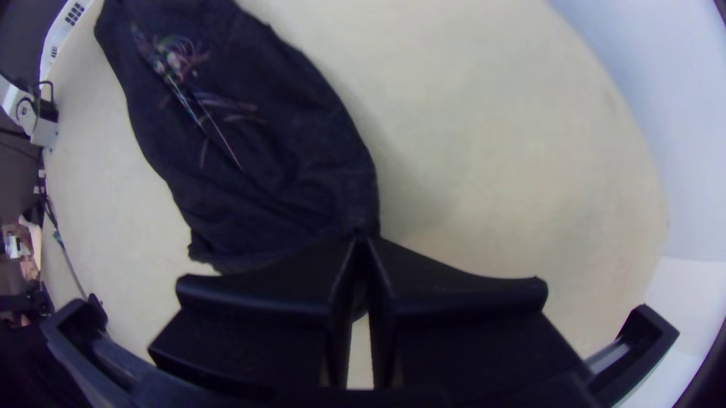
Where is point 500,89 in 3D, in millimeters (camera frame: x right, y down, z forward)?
(126, -77, 207)

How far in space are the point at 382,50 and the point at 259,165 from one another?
14.0 cm

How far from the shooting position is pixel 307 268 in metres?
0.060

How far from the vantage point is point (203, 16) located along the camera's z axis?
0.180 m

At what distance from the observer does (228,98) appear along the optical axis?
17.9 cm

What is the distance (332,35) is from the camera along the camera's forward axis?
0.688 ft

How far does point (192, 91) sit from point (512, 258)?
12.25 inches

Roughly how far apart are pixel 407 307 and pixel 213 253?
0.644 ft

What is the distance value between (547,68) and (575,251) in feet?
0.648

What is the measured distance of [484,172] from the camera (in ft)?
0.653

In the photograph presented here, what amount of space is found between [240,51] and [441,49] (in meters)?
0.175

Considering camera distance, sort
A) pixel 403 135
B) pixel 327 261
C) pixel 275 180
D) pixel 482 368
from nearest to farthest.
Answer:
pixel 482 368
pixel 327 261
pixel 275 180
pixel 403 135

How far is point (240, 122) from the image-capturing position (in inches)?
7.07

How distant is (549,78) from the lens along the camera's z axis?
0.211 meters

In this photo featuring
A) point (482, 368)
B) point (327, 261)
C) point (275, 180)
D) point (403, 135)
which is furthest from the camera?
point (403, 135)

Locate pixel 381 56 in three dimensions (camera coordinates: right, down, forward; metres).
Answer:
(0.015, -0.101, 0.208)

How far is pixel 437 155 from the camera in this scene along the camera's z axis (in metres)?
0.200

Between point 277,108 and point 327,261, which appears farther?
point 277,108

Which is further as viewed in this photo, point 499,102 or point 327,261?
point 499,102

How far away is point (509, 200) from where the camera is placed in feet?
0.646

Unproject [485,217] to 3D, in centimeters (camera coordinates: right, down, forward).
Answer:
(10.0, 3.7, 19.5)

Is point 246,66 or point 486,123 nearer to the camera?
point 246,66

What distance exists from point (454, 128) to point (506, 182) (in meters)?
0.065
